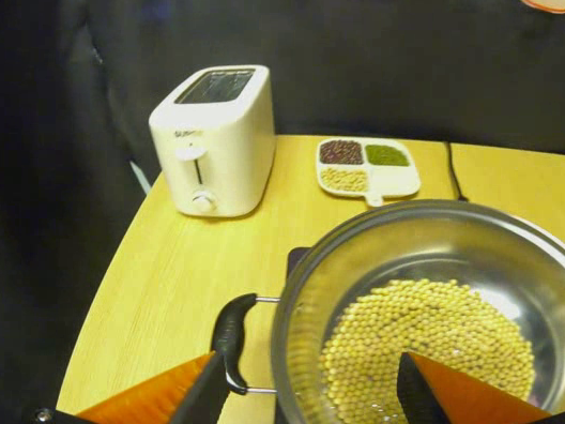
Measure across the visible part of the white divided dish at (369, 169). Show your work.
Physical size ≈ 15.7 cm
Opposite edges: (317, 172), (417, 172)
Apparent size = 417 − 317 = 100 px
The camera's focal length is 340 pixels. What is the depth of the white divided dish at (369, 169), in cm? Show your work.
Depth = focal length × physical size ÷ apparent size = 340 × 15.7 ÷ 100 = 53.4 cm
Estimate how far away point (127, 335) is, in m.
0.303
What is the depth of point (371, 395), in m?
0.222
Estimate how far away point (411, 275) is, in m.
0.299
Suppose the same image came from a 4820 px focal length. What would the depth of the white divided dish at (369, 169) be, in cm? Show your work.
Depth = focal length × physical size ÷ apparent size = 4820 × 15.7 ÷ 100 = 756.7 cm
